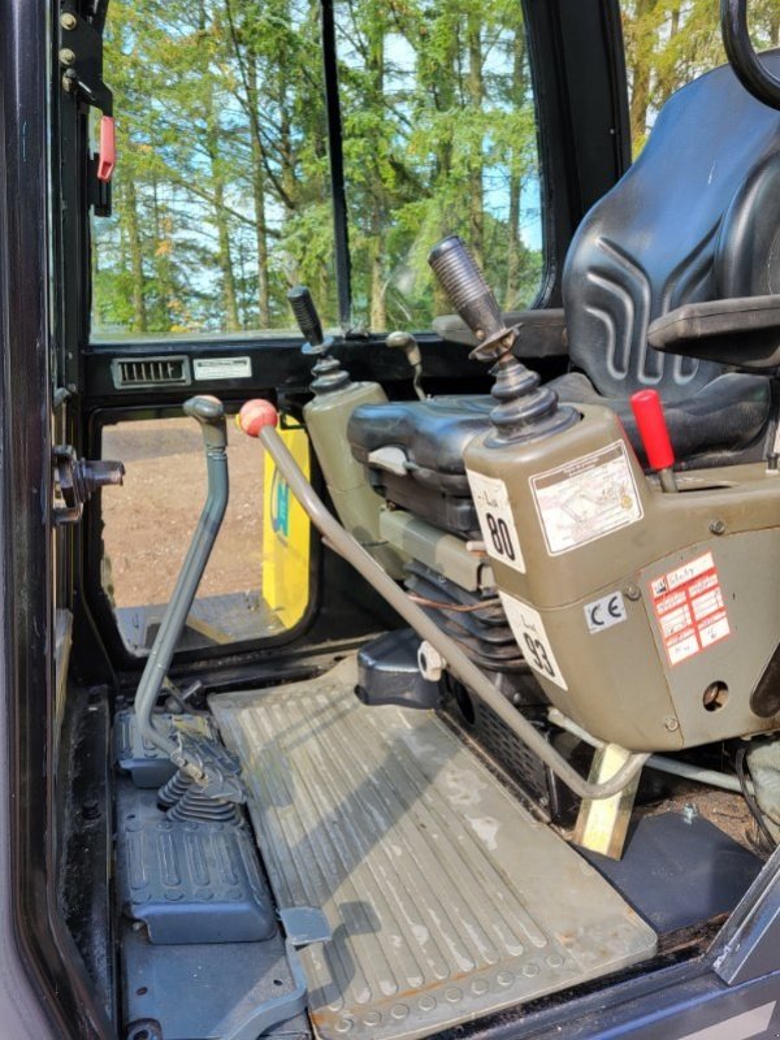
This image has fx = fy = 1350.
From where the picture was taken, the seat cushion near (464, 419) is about 1.798m away.
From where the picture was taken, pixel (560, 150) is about 2.438m away.
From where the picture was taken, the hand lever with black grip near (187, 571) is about 1.780m away.
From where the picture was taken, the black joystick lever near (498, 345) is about 1.401m away.
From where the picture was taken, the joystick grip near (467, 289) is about 1.392m away.
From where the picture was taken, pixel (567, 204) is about 2.475m away.
